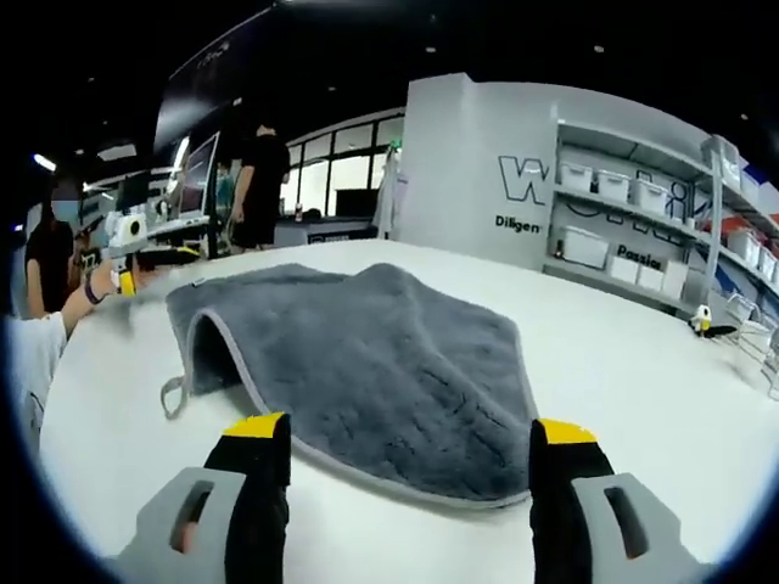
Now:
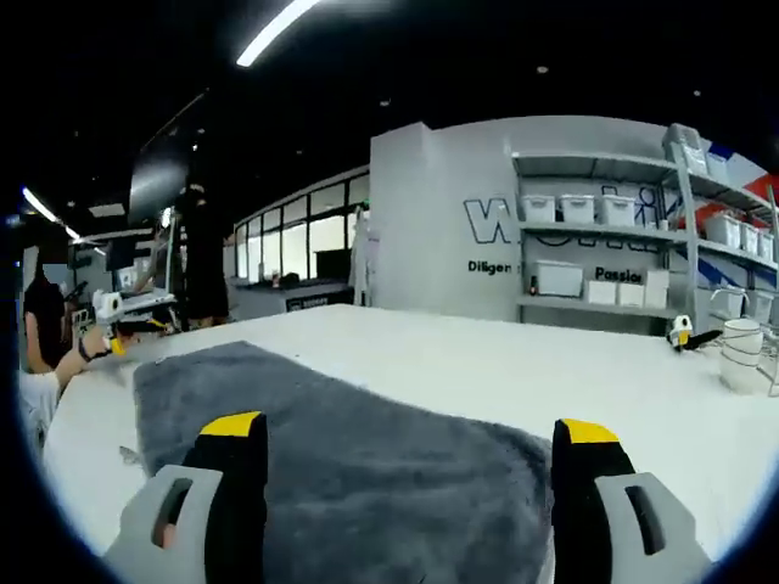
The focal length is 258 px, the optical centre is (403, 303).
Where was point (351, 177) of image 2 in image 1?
[380, 118]
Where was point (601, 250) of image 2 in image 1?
[627, 230]
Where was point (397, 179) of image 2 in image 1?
[433, 125]
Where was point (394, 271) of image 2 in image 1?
[421, 215]
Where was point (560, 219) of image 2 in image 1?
[594, 191]
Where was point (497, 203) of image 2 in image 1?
[532, 164]
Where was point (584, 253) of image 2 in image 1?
[611, 229]
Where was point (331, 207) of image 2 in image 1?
[356, 147]
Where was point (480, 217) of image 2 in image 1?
[513, 174]
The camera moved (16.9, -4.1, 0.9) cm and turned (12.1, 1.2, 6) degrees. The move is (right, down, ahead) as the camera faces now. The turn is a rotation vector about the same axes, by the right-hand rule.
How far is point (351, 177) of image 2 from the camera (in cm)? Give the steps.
Match in image 1: (380, 118)
Lens distortion: too large to triangulate
Depth by eye ≈ 387.1 cm
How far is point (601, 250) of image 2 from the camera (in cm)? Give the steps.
Match in image 1: (627, 230)
Lens distortion: too large to triangulate
Depth by eye ≈ 180.0 cm
